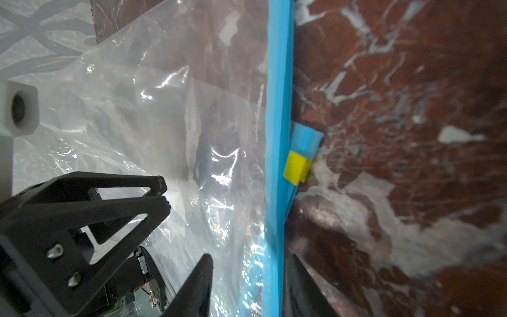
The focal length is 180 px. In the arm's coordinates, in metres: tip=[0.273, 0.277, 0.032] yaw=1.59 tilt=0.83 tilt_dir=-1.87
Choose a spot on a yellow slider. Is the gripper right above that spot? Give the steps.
Yellow slider: pixel (296, 167)
Spot straight below the gripper: (268, 246)
Error right in the picture ≈ 0.014 m
Error up in the picture ≈ 0.048 m
Picture right, in the arm's axes = (cos(yaw), sin(yaw)) = (cos(1.59), sin(1.59)) = (-0.019, 1.000)
Picture up, in the arm's axes = (-sin(yaw), cos(yaw)) = (-1.000, -0.019)
Move = error right * picture right + error up * picture up = 0.014 * (-0.019, 1.000) + 0.048 * (-1.000, -0.019) = (-0.048, 0.013) m
Target = tip + move = (0.273, 0.277) + (-0.048, 0.013) = (0.225, 0.290) m
Distance to move = sqrt((-0.048)^2 + 0.013^2) = 0.050 m
Lined up (within 0.02 m)? 0.050 >= 0.02, so no
